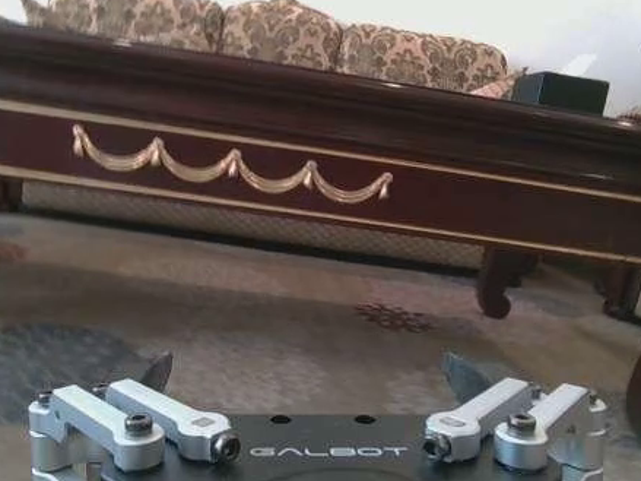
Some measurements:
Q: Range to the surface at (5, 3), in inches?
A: around 100.8 inches
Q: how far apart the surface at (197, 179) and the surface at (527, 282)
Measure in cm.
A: around 174.2 centimetres
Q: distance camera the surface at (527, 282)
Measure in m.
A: around 2.238 metres
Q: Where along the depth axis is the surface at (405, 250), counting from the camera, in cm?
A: around 205.0 centimetres
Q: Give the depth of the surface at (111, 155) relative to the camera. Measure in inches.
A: around 31.0 inches
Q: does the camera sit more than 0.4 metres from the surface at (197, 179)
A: yes
